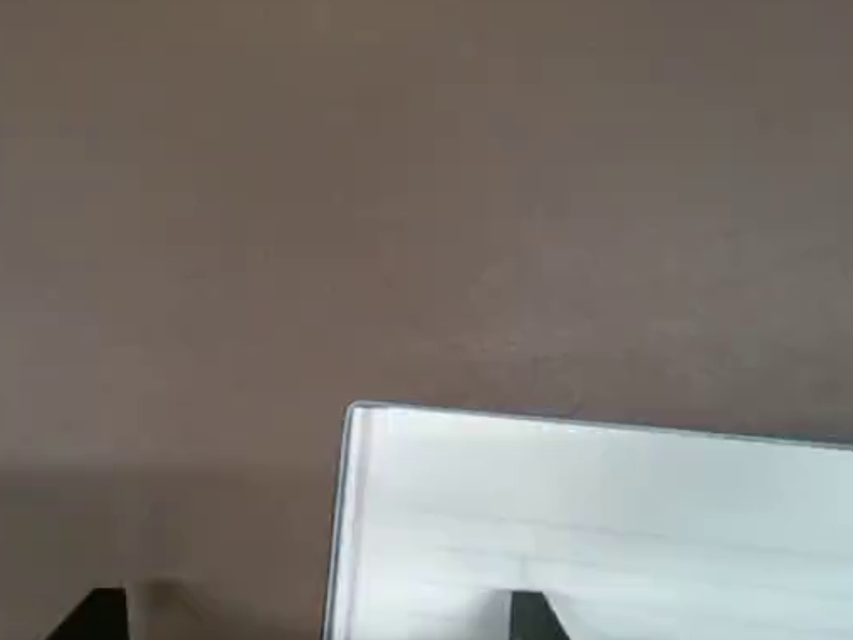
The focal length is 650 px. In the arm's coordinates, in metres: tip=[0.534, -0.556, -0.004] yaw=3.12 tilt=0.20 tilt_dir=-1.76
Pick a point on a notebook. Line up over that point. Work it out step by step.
Notebook: pixel (711, 565)
Going straight down, the gripper lands at: (322, 600)
Offset right in the picture ~ 0.088 m
Offset up in the picture ~ 0.010 m
Picture right, in the arm's axes = (cos(yaw), sin(yaw)) = (cos(3.12), sin(3.12)) = (-1.000, 0.022)
Picture up, in the arm's axes = (-sin(yaw), cos(yaw)) = (-0.022, -1.000)
Move = offset right * picture right + offset up * picture up = 0.088 * (-1.000, 0.022) + 0.010 * (-0.022, -1.000) = (-0.088, -0.008) m
Goal = tip + move = (0.534, -0.556) + (-0.088, -0.008) = (0.446, -0.564) m
Length of the move = sqrt((-0.088)**2 + (-0.008)**2) = 0.088 m
Already lined up (within 0.02 m)? 0.088 >= 0.02, so no
